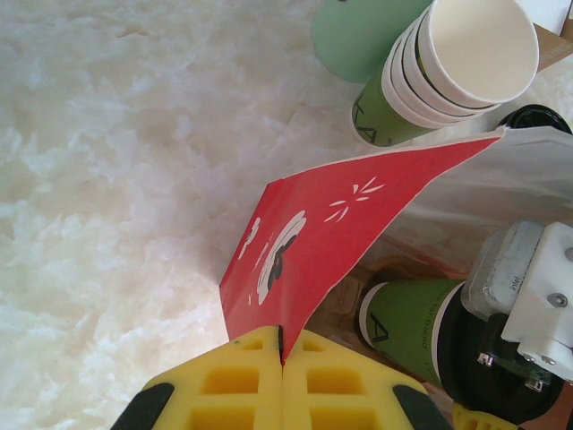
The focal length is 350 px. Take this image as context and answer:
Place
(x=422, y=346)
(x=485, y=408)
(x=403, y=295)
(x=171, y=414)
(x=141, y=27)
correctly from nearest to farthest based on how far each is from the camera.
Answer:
(x=171, y=414)
(x=485, y=408)
(x=422, y=346)
(x=403, y=295)
(x=141, y=27)

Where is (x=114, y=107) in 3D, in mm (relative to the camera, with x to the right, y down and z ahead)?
(-157, -105, 330)

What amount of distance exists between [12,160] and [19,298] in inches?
4.75

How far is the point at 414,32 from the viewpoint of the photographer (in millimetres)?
244

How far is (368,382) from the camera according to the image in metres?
0.066

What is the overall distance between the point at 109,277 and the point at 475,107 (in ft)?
1.068

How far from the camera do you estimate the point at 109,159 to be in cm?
32.5

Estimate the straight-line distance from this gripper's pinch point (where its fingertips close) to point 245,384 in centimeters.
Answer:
2.2

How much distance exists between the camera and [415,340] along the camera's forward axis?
0.731 ft

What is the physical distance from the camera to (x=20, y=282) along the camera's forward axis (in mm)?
300

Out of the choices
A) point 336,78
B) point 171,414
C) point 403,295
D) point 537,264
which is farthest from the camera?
point 336,78

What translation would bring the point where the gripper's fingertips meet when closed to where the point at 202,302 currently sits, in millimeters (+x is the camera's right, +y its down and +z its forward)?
(-74, 45, 237)

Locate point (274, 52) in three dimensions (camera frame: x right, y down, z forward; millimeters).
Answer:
(-6, -174, 370)

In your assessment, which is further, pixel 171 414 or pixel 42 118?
pixel 42 118

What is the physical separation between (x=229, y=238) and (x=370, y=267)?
0.136 m

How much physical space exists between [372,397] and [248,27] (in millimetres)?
386

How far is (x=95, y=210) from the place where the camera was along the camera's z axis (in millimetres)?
318

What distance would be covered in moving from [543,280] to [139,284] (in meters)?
0.299

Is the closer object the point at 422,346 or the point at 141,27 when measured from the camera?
the point at 422,346

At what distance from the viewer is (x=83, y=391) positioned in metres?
0.303

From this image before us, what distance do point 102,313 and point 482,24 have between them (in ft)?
1.232

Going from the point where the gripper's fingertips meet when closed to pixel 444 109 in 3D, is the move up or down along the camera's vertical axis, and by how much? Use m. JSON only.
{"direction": "up", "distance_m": 0.112}

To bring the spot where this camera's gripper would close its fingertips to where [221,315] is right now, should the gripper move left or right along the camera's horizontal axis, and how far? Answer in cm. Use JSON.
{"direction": "left", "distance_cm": 5.7}

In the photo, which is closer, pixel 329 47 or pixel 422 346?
pixel 422 346

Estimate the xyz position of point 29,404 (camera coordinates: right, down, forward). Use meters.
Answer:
(-0.211, 0.157, 0.293)

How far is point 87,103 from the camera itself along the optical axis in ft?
1.067

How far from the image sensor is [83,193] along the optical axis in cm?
31.7
